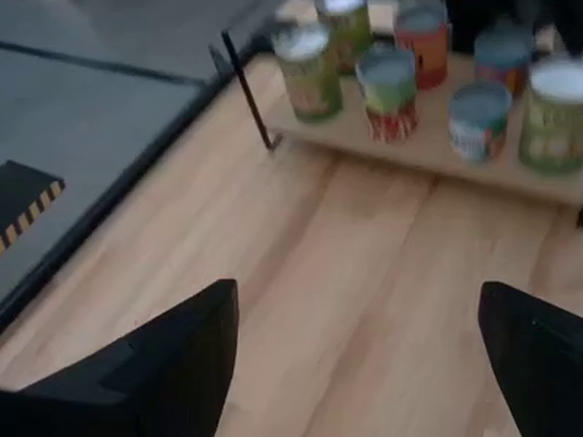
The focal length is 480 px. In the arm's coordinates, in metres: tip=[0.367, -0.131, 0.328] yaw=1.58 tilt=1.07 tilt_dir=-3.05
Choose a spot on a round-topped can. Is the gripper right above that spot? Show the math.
Round-topped can: pixel (482, 101)
Where the gripper would land: below the picture
Error right in the picture ≈ 0.123 m
Error up in the picture ≈ 0.363 m
Picture right, in the arm's axes = (cos(yaw), sin(yaw)) = (cos(1.58), sin(1.58)) = (-0.009, 1.000)
Picture up, in the arm's axes = (-sin(yaw), cos(yaw)) = (-1.000, -0.009)
Move = error right * picture right + error up * picture up = 0.123 * (-0.009, 1.000) + 0.363 * (-1.000, -0.009) = (-0.364, 0.120) m
New position = tip + move = (0.367, -0.131) + (-0.364, 0.120) = (0.003, -0.011) m
Length of the move = sqrt((-0.364)^2 + 0.120^2) = 0.383 m
Lined up (within 0.02 m)? 0.383 >= 0.02, so no
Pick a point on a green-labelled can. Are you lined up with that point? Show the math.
Green-labelled can: pixel (570, 81)
Where the gripper would land: below the picture
Error right in the picture ≈ 0.187 m
Error up in the picture ≈ 0.319 m
Picture right, in the arm's axes = (cos(yaw), sin(yaw)) = (cos(1.58), sin(1.58)) = (-0.009, 1.000)
Picture up, in the arm's axes = (-sin(yaw), cos(yaw)) = (-1.000, -0.009)
Move = error right * picture right + error up * picture up = 0.187 * (-0.009, 1.000) + 0.319 * (-1.000, -0.009) = (-0.321, 0.184) m
New position = tip + move = (0.367, -0.131) + (-0.321, 0.184) = (0.046, 0.053) m
Length of the move = sqrt((-0.321)^2 + 0.184^2) = 0.370 m
Lined up (within 0.02 m)? 0.370 >= 0.02, so no
